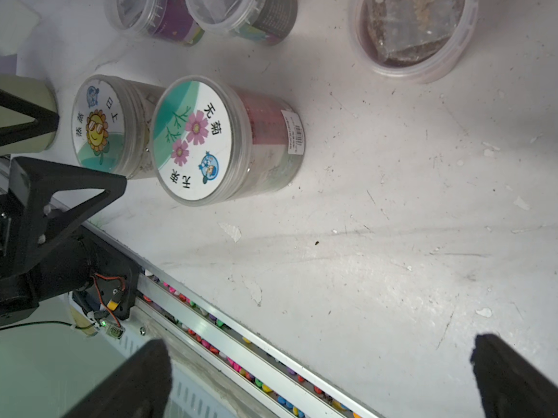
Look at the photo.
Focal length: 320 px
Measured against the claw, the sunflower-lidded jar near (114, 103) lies left.
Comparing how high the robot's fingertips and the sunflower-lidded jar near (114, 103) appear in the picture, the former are lower.
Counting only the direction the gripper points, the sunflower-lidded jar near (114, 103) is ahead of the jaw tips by 18.7 cm.
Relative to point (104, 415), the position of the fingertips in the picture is higher.
